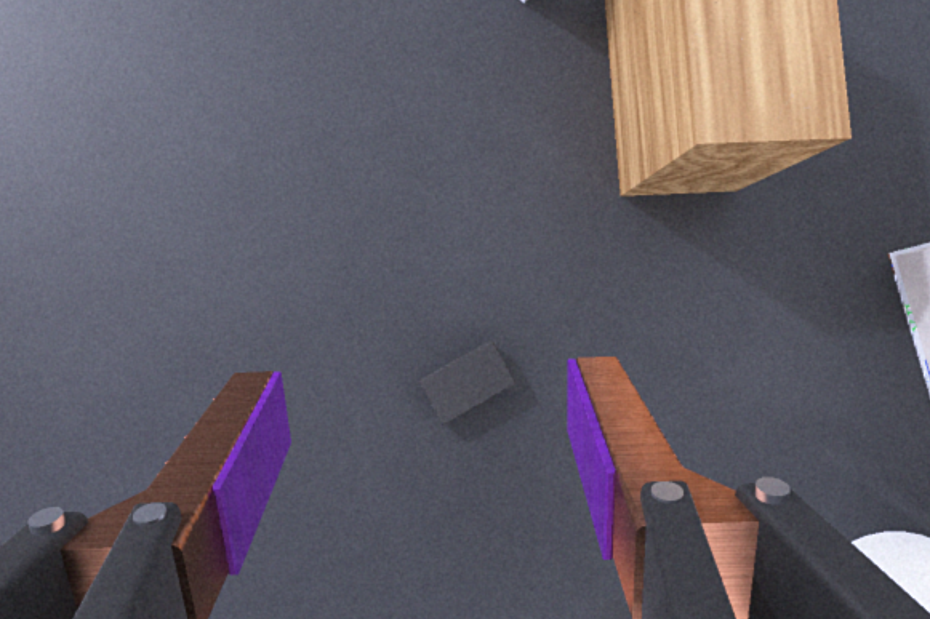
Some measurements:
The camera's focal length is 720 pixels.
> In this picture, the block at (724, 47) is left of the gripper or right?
Confirmed: right.
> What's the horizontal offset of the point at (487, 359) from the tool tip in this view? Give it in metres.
0.017 metres right or so.
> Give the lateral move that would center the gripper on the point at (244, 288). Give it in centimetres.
Roughly 7.0 centimetres left for the point at (244, 288).
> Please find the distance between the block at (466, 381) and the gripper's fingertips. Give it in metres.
0.097 metres in a straight line.
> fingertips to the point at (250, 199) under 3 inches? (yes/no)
no
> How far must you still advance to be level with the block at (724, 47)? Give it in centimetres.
Approximately 7.9 centimetres.
